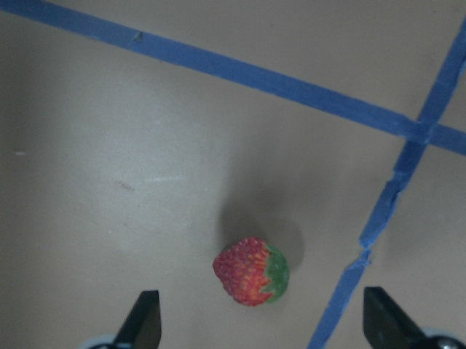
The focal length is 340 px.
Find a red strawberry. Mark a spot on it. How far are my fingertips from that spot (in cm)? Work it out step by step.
Where the fingertips would meet: pixel (259, 297), depth ≈ 16.0 cm
Red strawberry: pixel (251, 269), depth ≈ 15.3 cm
Forward = object depth − fingertip depth = 15.3 − 16.0 = -0.7 cm
Right of the fingertips ≈ -0.4 cm
Down from the fingertips ≈ -1.5 cm
Straight-line distance = √(forward² + right² + down²) = √((-0.7)² + (-0.4)² + (-1.5)²) = 1.7 cm
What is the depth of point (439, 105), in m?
0.150
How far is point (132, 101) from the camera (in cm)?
16.5
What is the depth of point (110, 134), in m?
0.171
